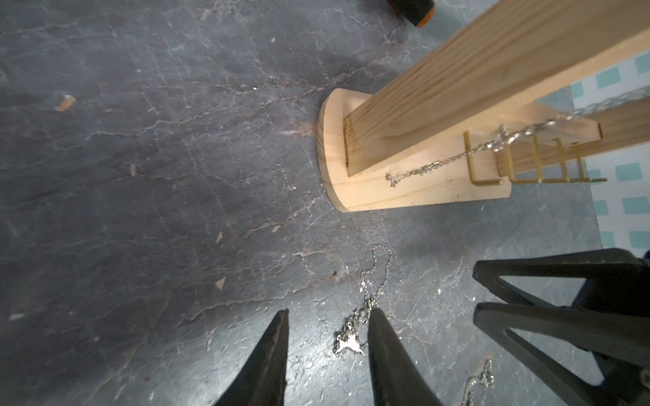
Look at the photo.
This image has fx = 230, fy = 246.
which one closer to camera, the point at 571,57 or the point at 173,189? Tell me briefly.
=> The point at 571,57, it seems.
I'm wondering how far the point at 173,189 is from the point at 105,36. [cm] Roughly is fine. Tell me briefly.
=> My estimate is 8 centimetres.
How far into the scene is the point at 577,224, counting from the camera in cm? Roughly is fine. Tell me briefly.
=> The camera is 38 centimetres from the point at 577,224.
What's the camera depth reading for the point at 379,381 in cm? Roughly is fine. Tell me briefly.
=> That's 7 centimetres.
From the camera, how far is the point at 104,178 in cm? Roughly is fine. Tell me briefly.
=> Its depth is about 11 centimetres.
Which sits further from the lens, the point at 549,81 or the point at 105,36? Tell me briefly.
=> The more distant is the point at 105,36.
